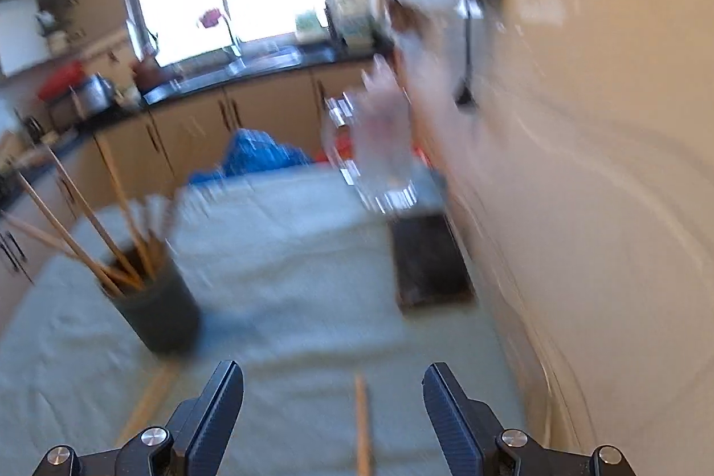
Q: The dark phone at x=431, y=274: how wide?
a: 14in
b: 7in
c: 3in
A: c
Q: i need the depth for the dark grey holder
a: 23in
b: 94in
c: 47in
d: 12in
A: d
